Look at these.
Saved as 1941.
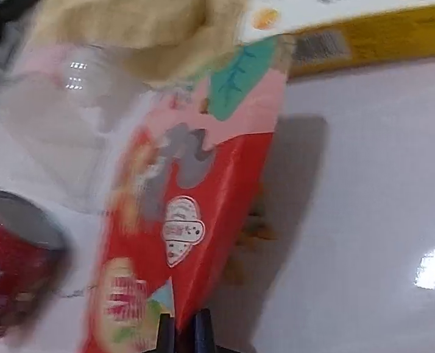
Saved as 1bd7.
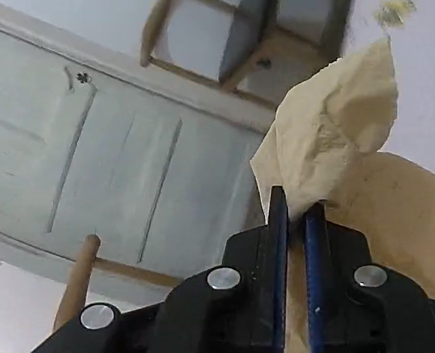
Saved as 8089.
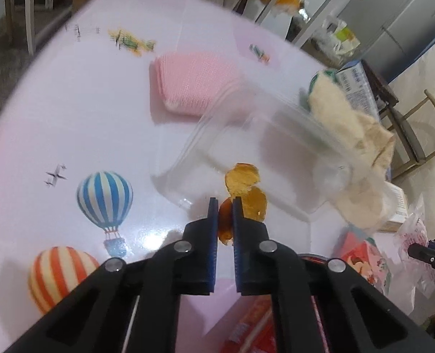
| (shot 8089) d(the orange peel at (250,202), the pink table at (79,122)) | 0.149m |
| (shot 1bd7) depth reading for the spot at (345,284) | 0.081m |
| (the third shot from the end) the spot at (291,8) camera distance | 0.164m |
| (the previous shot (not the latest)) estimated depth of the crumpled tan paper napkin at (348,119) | 0.102m |
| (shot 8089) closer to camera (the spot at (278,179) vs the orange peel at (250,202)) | The orange peel at (250,202) |
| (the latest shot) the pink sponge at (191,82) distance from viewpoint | 0.199m |
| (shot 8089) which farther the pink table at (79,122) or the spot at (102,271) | The pink table at (79,122) |
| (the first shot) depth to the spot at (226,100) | 0.132m |
